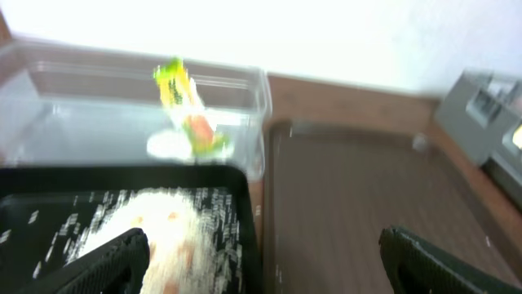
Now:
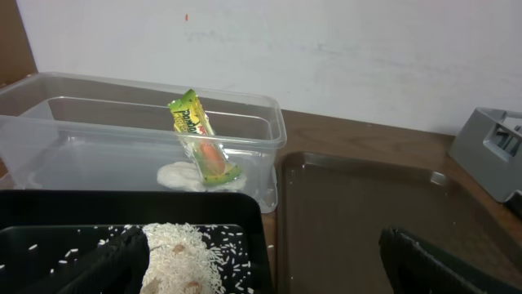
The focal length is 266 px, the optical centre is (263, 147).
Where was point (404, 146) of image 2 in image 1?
[391, 111]
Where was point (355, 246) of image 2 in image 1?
[336, 209]
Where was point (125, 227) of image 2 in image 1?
[119, 196]
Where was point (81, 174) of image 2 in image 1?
[71, 145]
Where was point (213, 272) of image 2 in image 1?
[204, 236]
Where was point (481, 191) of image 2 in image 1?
[459, 155]
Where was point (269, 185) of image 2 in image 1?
[257, 152]
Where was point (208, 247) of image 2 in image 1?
[199, 213]
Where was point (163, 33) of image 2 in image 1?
out of view
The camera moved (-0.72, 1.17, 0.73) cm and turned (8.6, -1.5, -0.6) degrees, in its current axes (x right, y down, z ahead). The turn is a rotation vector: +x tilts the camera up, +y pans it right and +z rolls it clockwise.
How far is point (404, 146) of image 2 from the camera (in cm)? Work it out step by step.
Same point in image 1: (391, 111)
Lens distortion: small
Without the rotation = (391, 111) rotated by (-8.6, 1.5, 0.6) degrees = (399, 152)
Shift in y = 152 - 146 = 6 px, too small to triangulate
Depth ≈ 54.1 cm
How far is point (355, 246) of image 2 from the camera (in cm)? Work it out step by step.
Same point in image 1: (336, 209)
Lens distortion: small
Without the rotation = (336, 209) rotated by (-8.6, 1.5, 0.6) degrees = (346, 255)
Shift in x = 346 - 355 = -9 px, too small to triangulate
Depth ≈ 30.4 cm
